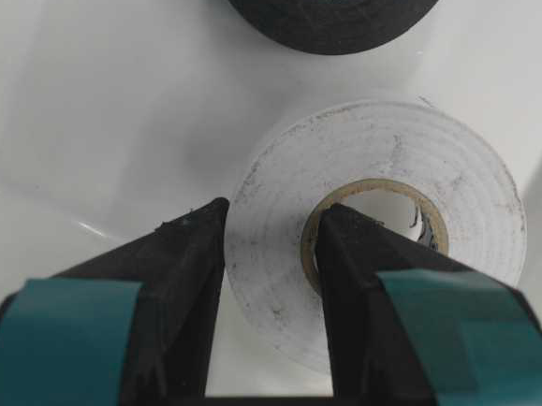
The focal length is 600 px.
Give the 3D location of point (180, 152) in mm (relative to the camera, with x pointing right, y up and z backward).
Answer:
(-29, 16, -187)

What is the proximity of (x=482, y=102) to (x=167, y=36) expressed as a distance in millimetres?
98

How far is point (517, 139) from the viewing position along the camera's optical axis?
0.185m

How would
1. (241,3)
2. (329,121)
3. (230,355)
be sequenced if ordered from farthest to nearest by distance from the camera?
1. (230,355)
2. (241,3)
3. (329,121)

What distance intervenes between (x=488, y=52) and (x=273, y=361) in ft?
0.394

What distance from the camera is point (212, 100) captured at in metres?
0.183

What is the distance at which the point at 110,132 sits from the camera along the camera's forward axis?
0.608 feet

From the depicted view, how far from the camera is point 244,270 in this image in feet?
0.420

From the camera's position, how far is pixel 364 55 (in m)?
0.179

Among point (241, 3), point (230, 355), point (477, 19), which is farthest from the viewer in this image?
point (230, 355)

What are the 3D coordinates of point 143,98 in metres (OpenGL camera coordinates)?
(-0.039, 0.032, -0.183)

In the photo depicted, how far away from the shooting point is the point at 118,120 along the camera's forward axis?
0.184 metres

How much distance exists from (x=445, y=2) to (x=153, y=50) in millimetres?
88

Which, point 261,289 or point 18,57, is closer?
point 261,289

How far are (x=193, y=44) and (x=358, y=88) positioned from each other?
0.170 feet

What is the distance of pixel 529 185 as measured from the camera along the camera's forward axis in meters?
0.189

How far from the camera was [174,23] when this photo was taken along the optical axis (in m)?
0.177

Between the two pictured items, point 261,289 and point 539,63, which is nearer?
point 261,289

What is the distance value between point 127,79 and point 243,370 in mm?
104

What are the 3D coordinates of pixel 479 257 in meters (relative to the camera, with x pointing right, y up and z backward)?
(0.040, -0.011, -0.115)

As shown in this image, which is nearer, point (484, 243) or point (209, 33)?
point (484, 243)

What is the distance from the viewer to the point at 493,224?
0.407 ft
